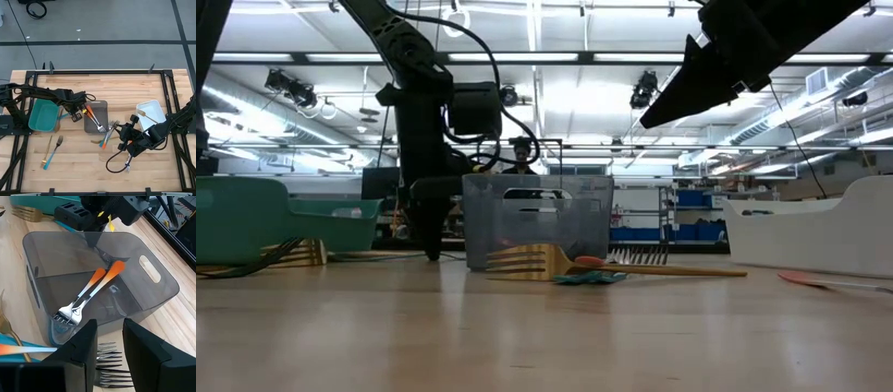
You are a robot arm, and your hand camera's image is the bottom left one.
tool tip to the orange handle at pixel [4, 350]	14.7cm
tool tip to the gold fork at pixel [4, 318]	15.9cm
